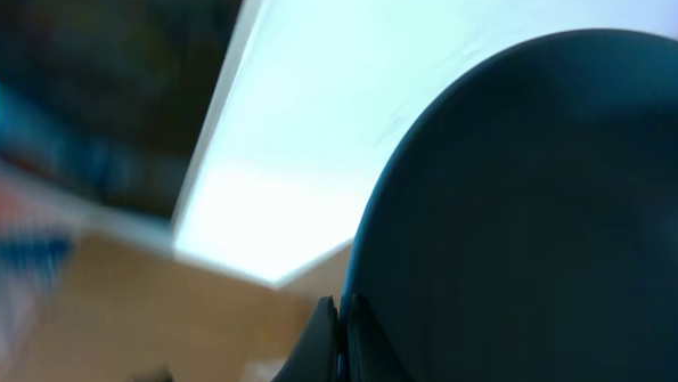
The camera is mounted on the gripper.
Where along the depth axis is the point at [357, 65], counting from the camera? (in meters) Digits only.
0.431
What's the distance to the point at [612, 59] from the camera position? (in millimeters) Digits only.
128
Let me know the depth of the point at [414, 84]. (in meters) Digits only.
0.439
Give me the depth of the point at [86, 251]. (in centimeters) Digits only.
103.6
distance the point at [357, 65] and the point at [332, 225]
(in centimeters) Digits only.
42.2
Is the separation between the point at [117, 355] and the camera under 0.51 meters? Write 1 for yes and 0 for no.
0
